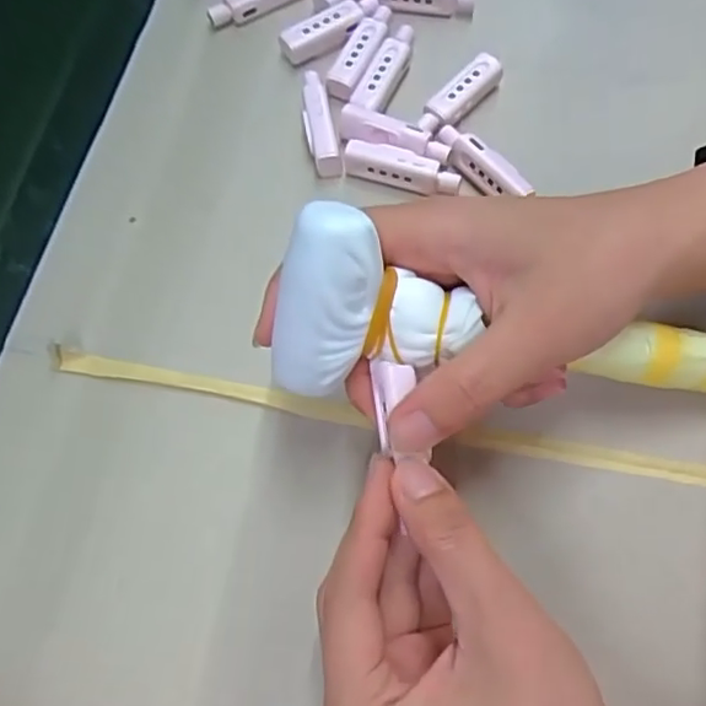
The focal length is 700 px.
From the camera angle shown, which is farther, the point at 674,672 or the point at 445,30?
the point at 445,30

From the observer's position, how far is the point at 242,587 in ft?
0.92

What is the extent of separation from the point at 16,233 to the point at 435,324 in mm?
222

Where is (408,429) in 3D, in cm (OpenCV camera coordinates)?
(1.8, 2.5, 22.6)

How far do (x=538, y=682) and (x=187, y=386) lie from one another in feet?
0.63

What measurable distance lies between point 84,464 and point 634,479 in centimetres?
23.1

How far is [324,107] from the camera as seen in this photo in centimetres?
35.6

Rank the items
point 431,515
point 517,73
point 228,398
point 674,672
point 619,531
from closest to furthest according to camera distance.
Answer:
point 431,515, point 674,672, point 619,531, point 228,398, point 517,73

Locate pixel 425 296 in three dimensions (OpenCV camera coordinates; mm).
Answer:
(25, -19, 240)

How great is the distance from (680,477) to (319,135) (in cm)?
23.1

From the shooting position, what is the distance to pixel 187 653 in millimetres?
270

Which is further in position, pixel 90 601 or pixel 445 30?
pixel 445 30

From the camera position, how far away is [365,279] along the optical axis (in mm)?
227

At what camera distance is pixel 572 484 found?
0.29 m

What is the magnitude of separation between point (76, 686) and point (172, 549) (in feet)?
0.19

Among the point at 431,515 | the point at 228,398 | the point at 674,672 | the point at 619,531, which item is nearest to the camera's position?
the point at 431,515

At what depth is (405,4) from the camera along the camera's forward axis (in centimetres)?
39.3

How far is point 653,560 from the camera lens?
271 mm

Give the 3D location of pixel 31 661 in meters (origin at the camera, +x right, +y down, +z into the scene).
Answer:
(-0.120, 0.116, 0.269)

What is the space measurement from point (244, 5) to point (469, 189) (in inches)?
6.44

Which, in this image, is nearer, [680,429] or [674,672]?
[674,672]

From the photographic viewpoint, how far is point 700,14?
0.40 meters

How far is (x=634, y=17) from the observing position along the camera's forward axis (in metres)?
0.40
